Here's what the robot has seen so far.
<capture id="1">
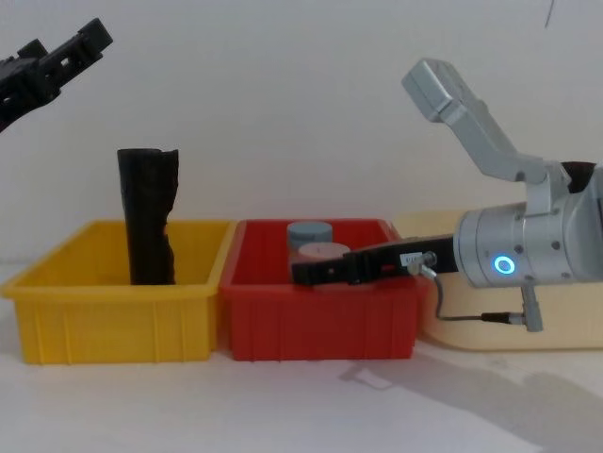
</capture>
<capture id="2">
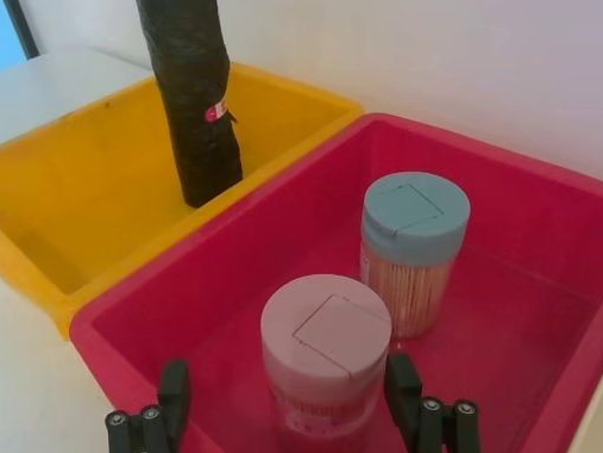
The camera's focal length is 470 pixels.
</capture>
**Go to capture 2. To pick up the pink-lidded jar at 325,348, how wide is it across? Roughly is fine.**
0.05 m

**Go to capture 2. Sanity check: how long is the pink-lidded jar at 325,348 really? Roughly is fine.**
0.07 m

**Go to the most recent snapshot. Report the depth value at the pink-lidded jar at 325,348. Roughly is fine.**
0.17 m

